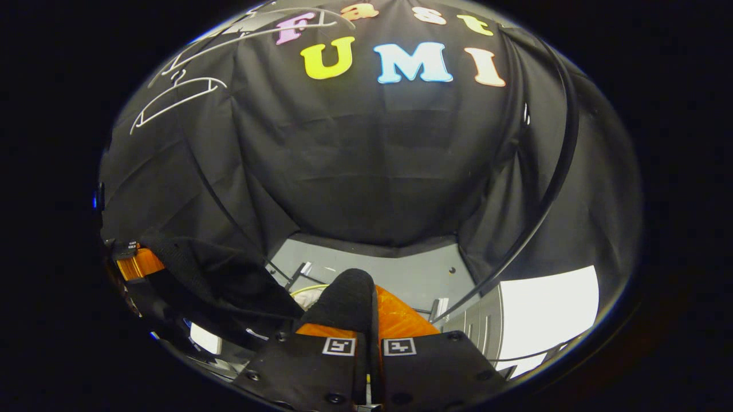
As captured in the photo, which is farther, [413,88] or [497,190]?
[497,190]

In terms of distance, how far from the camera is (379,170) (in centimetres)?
85.4

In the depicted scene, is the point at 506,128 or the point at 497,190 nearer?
the point at 506,128

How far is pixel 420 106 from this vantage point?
649mm

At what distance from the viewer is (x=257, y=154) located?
0.89 m

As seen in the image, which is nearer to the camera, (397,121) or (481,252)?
(397,121)

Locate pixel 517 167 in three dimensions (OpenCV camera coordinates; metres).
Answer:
(0.729, -0.233, 0.648)

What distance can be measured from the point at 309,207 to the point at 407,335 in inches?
41.66

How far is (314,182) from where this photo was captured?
94.8cm

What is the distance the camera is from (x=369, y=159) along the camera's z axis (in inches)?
32.73

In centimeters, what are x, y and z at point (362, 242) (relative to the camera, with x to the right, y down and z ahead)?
(-3.7, 24.2, 117.8)

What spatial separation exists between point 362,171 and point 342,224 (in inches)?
15.67

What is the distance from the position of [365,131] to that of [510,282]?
0.83 m

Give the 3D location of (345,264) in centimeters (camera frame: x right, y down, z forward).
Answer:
(-13.8, 37.8, 108.5)

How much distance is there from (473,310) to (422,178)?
677mm

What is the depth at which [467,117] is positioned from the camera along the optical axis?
62.6 cm

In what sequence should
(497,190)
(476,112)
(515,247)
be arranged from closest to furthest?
1. (515,247)
2. (476,112)
3. (497,190)

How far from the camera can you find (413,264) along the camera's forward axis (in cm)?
101.6

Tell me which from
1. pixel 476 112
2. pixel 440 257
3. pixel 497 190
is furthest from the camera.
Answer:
pixel 440 257

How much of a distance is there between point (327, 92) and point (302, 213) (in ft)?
2.64

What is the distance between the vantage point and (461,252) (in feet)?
3.34

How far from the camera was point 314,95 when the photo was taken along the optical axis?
26.91 inches

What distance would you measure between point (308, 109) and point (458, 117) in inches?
27.45
